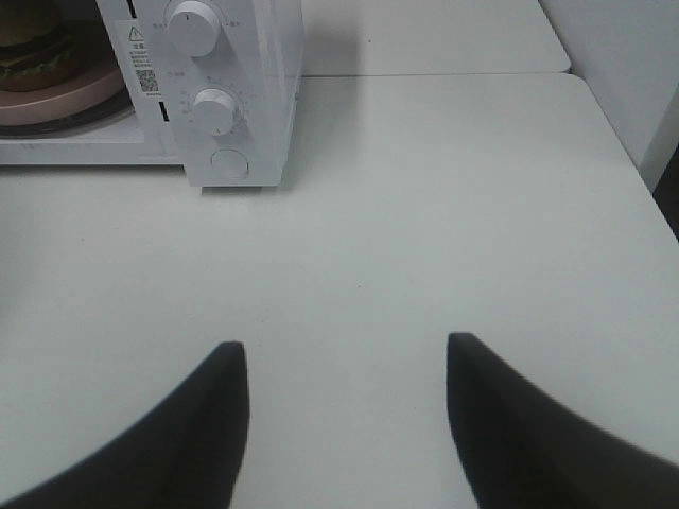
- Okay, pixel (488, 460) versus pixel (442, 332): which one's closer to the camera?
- Pixel (488, 460).
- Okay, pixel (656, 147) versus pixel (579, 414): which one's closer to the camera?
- Pixel (579, 414).
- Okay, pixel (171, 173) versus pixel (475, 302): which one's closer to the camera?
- Pixel (475, 302).
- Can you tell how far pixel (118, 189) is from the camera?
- 55.6 cm.
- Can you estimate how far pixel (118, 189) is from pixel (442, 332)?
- 36.3 cm.
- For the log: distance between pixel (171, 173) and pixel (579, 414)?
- 44.4 cm.
